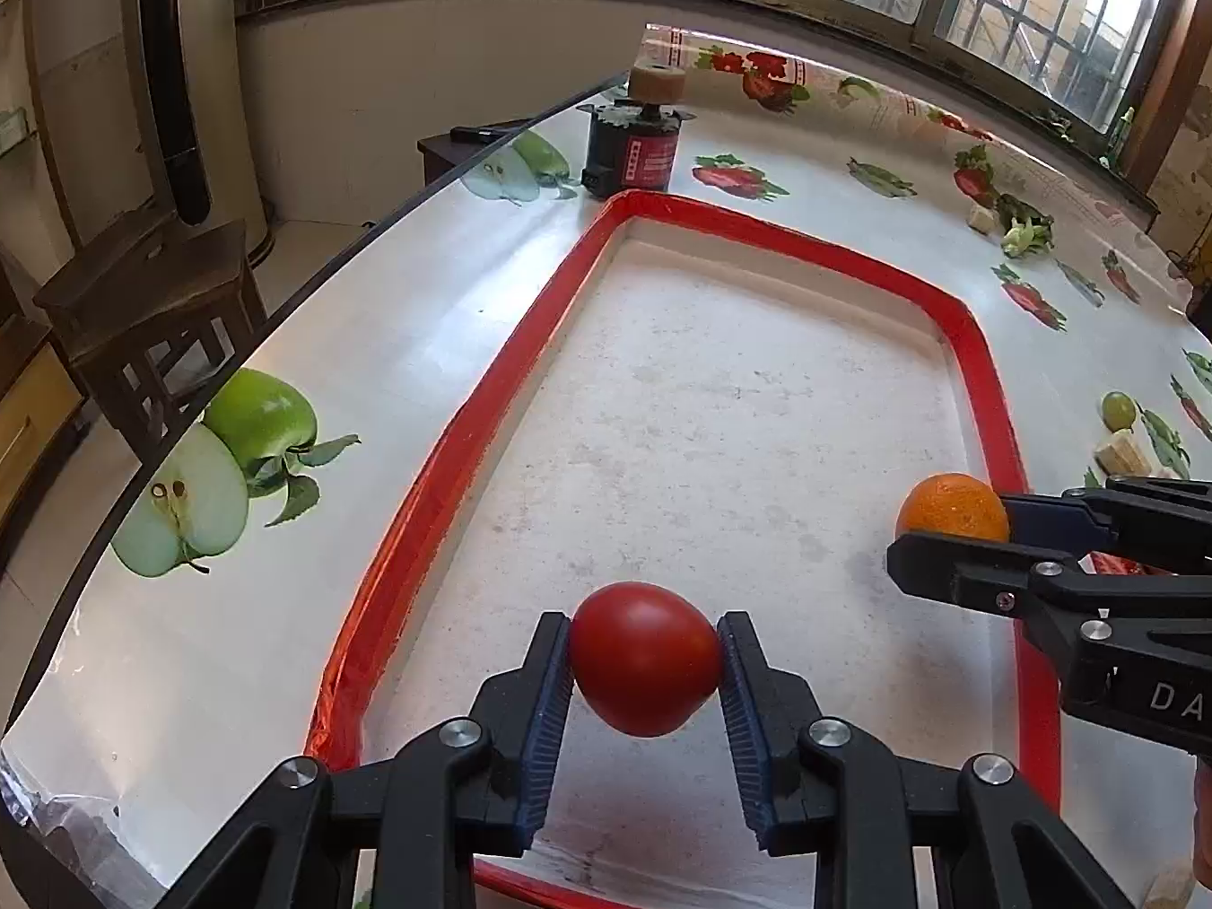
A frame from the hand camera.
1. After turning the image 90 degrees counterclockwise, is the red tomato at (x=642, y=648) above or below the green fruit at (x=188, y=514)?
Above.
2. Compared with the right side of the image, does the left side show more or less of the green fruit at (x=188, y=514)?
More.
